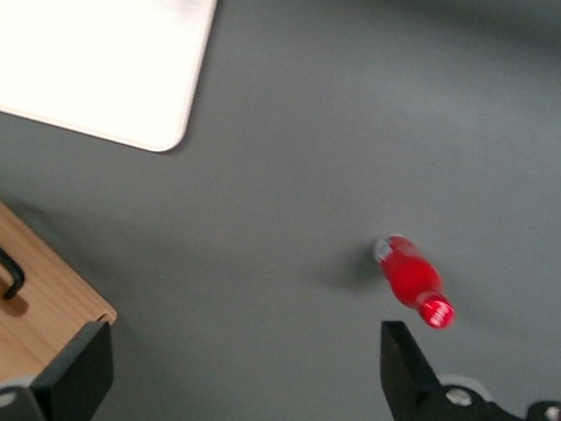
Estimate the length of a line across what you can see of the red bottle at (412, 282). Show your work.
Physical size ≈ 4.9 cm
Edge pixels: (396, 294), (434, 268)
Size in pixels = sqrt((434 - 396)^2 + (294 - 268)^2) = 46 px
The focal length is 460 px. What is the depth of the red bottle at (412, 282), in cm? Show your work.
Depth = focal length * physical size / size in pixels = 460 * 4.9 / 46 = 49.0 cm
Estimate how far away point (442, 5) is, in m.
0.558
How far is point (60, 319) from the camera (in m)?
0.518
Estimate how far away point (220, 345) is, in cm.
61.9
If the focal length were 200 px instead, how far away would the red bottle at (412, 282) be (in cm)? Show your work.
Depth = focal length * physical size / size in pixels = 200 * 4.9 / 46 = 21.3 cm
